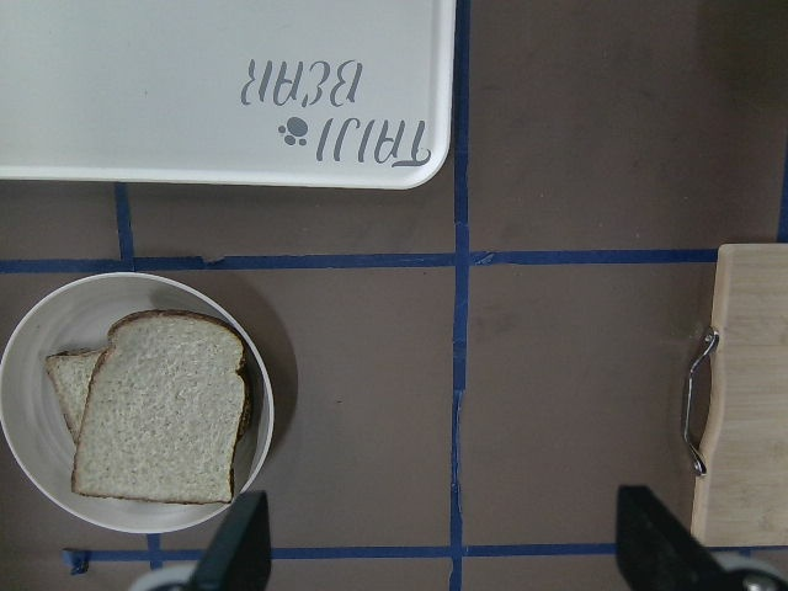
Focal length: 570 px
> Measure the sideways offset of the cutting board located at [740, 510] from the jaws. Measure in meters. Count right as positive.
0.253
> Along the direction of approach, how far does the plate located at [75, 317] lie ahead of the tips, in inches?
10.1
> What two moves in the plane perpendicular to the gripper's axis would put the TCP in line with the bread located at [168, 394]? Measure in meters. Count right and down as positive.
-0.167, 0.034
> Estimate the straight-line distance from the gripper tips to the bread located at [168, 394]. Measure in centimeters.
28.2
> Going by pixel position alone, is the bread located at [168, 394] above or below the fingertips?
above
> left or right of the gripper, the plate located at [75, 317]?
left
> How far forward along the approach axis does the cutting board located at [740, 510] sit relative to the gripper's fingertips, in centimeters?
26.7
